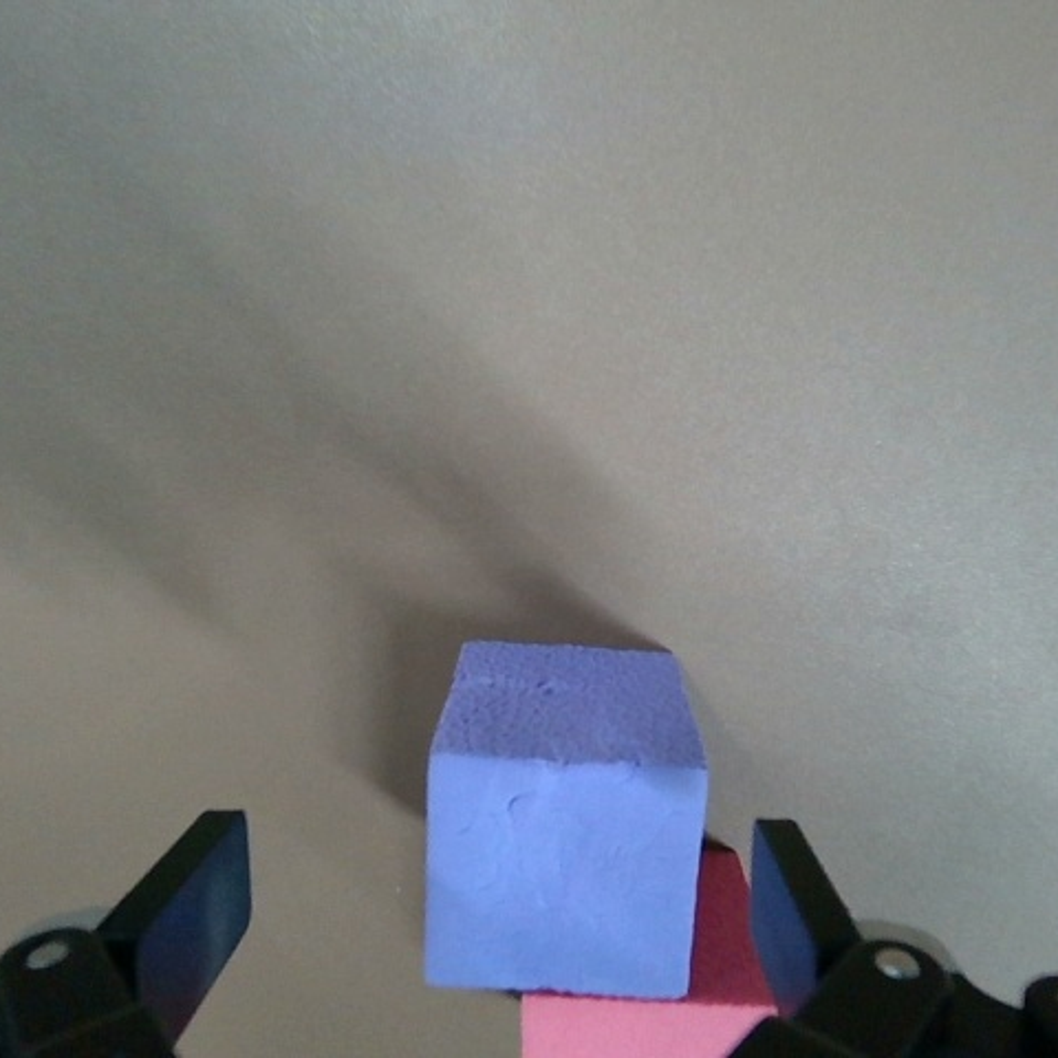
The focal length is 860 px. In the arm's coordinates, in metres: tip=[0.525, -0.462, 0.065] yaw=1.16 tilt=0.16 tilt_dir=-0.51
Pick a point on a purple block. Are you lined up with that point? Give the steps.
Purple block: pixel (560, 827)
Spot straight below the gripper: (506, 823)
Offset right in the image ≈ 0.011 m
Offset up in the image ≈ -0.001 m
Image right, in the arm's axes = (cos(yaw), sin(yaw)) = (cos(1.16), sin(1.16)) = (0.399, 0.917)
Image up, in the arm's axes = (-sin(yaw), cos(yaw)) = (-0.917, 0.399)
Move = offset right * image right + offset up * image up = 0.011 * (0.399, 0.917) + (-0.001) * (-0.917, 0.399) = (0.005, 0.010) m
Target = tip + move = (0.525, -0.462) + (0.005, 0.010) = (0.530, -0.452) m
Distance to move = sqrt(0.005^2 + 0.010^2) = 0.011 m
Lined up (within 0.02 m)? 0.011 < 0.02, so yes
